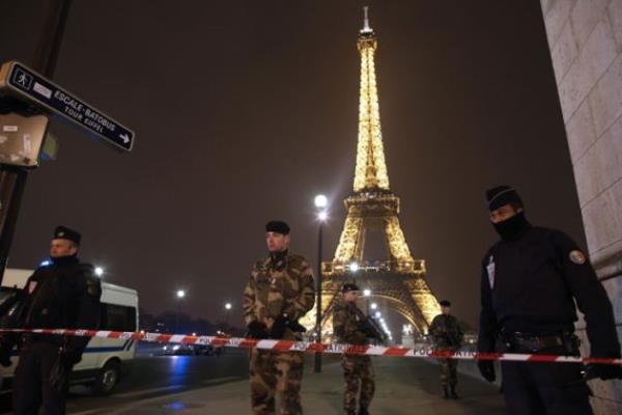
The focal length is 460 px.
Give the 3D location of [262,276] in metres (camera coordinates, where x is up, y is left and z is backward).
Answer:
(-0.69, 0.48, -4.56)

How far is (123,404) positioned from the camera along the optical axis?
874 centimetres

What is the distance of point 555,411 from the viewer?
112 inches

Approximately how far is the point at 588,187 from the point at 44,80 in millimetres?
6226

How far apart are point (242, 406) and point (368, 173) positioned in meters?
48.7

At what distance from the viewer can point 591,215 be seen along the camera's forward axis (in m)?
5.21

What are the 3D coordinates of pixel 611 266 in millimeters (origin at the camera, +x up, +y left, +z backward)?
(-579, -2968, -4527)

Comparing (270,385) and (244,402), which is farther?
(244,402)

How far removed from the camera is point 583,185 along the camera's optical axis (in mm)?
5371

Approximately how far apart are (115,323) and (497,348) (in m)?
9.71

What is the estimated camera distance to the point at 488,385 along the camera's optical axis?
41.5ft

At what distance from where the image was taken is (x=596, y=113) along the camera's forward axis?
5.01m

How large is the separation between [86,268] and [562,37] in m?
6.27

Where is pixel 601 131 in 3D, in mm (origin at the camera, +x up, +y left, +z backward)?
(814, -3107, -4891)

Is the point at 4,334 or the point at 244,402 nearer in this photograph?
the point at 4,334

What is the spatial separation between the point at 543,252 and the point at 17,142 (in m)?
5.03

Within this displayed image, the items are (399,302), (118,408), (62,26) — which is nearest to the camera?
(62,26)

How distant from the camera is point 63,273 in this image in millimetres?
4391

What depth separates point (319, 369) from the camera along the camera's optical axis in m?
17.3

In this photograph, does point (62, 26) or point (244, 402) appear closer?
point (62, 26)

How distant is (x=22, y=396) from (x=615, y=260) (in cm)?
557

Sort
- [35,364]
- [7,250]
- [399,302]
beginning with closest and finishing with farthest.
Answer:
1. [35,364]
2. [7,250]
3. [399,302]

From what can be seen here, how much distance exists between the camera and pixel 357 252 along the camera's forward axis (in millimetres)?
51281
